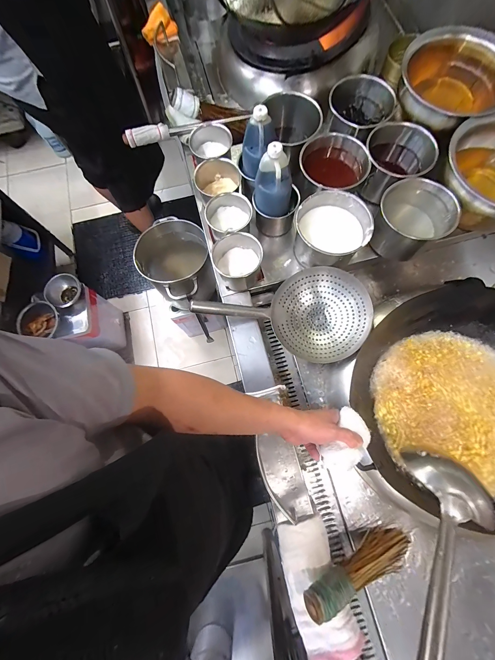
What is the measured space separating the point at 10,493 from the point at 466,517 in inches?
20.94

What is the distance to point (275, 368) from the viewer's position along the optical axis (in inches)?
27.81

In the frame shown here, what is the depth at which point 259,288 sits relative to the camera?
70.7cm

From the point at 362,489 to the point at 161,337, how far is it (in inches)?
49.61

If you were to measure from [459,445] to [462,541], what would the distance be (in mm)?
260

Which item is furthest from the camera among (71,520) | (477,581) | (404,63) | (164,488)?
(404,63)

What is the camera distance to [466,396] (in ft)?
1.810

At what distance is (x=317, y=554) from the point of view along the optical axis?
530 mm

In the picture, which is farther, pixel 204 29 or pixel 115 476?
pixel 204 29

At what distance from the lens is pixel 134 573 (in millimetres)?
172

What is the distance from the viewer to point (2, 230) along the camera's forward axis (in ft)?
4.227

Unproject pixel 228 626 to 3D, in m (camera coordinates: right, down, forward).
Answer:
(-0.072, 1.108, 0.970)

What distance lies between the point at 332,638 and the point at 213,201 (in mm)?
971

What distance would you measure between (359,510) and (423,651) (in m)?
0.366

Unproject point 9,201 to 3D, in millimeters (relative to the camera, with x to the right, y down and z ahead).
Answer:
(-1223, -659, 1332)

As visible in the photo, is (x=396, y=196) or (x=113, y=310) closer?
(x=396, y=196)

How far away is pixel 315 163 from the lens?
2.389 feet

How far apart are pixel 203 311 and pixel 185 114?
67.3 cm

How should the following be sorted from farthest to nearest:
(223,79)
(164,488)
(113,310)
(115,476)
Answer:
(113,310) > (223,79) > (164,488) > (115,476)

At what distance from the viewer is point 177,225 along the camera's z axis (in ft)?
3.216

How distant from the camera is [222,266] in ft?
2.285

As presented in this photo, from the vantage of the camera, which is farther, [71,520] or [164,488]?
[164,488]

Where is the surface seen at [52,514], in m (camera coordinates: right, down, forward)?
(-0.131, 0.124, 0.174)
